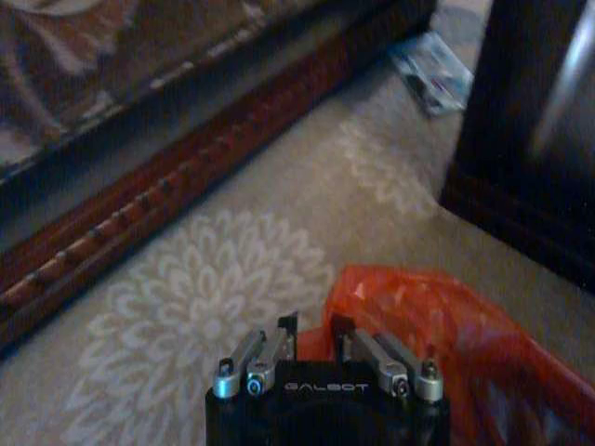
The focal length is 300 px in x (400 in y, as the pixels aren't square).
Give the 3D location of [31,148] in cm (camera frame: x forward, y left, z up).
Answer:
(31.1, 28.1, 6.0)

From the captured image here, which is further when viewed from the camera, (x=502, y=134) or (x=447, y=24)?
(x=447, y=24)

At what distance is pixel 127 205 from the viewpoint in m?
0.48

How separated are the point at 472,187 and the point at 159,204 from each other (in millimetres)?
565

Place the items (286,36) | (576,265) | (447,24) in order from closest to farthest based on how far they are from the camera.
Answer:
(576,265) → (286,36) → (447,24)

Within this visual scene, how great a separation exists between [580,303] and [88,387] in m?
0.78

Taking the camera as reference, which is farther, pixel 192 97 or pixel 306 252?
pixel 306 252

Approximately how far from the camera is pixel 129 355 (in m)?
0.49

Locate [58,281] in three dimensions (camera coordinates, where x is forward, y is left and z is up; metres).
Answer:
(0.442, 0.360, -0.062)

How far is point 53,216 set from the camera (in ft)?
1.38

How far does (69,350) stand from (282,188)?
451 mm

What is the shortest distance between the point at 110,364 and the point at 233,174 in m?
0.39

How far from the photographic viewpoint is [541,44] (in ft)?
1.38

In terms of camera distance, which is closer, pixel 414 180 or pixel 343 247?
pixel 343 247

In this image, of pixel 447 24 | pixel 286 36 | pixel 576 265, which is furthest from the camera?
pixel 447 24

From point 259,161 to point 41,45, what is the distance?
48.3 cm

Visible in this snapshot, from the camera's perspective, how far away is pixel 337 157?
74.0cm

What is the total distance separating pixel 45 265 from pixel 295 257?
1.258ft

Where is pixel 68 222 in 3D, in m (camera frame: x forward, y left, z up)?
(0.435, 0.339, 0.003)

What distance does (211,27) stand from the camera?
1.321 feet

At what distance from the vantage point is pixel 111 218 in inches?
18.59

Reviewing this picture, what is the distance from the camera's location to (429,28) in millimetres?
1104

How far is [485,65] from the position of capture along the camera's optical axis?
477 mm
